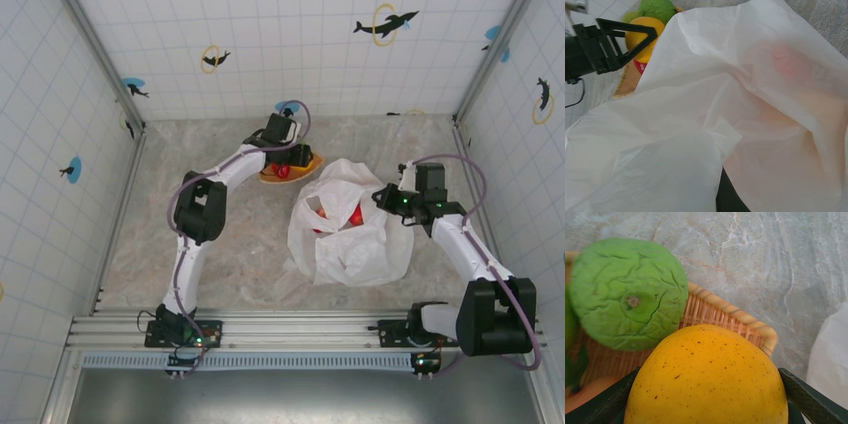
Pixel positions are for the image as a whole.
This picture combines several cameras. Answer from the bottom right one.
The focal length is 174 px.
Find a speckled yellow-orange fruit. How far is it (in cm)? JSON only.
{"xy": [706, 380], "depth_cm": 6.7}
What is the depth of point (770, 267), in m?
0.21
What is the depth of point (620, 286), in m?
0.08
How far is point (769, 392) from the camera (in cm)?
7.2
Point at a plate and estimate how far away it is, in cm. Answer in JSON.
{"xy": [724, 316], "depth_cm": 14.7}
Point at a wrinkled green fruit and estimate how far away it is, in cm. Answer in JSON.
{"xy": [629, 293], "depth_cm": 8.4}
